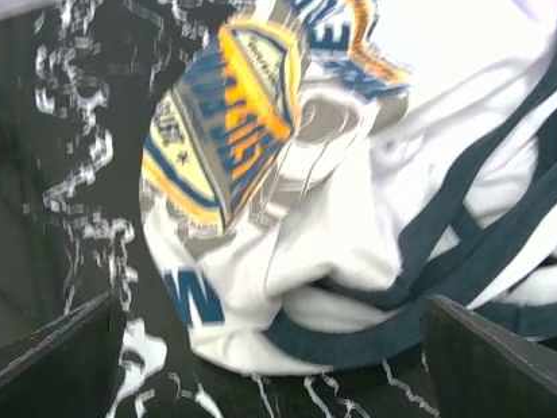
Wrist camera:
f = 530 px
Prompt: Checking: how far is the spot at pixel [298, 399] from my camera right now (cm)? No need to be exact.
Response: 24 cm

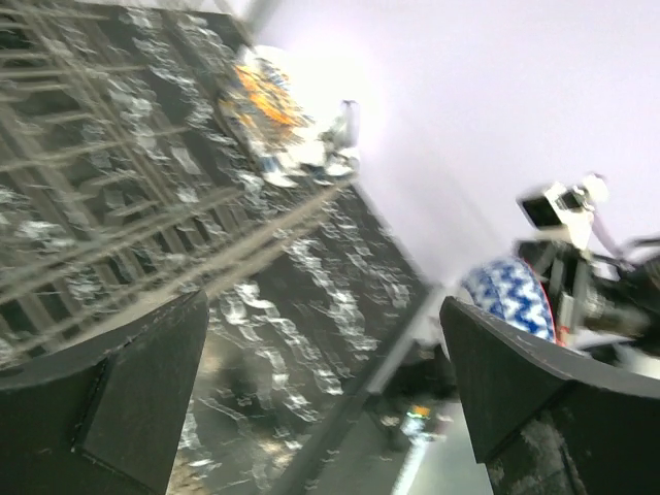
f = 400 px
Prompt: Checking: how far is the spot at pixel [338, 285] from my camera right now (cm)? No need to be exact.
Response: 70 cm

